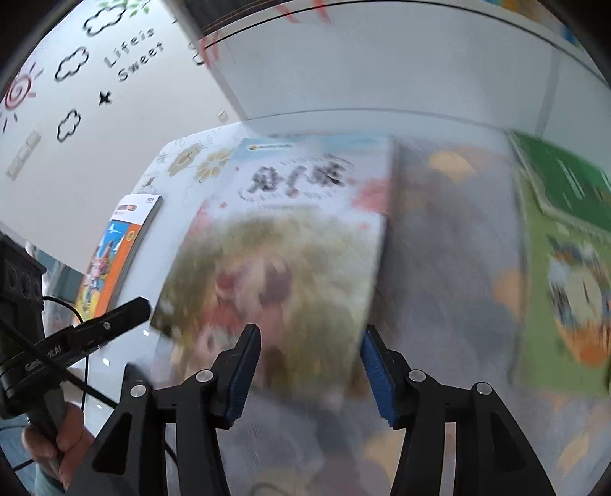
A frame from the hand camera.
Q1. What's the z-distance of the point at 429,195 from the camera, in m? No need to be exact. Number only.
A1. 0.19

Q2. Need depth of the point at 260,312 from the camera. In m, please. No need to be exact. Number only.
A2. 0.14

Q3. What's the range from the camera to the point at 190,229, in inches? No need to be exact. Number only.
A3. 8

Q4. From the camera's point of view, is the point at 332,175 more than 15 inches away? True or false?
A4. False

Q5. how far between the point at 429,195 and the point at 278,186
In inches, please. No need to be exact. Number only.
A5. 5

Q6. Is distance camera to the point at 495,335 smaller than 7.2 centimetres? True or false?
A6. False

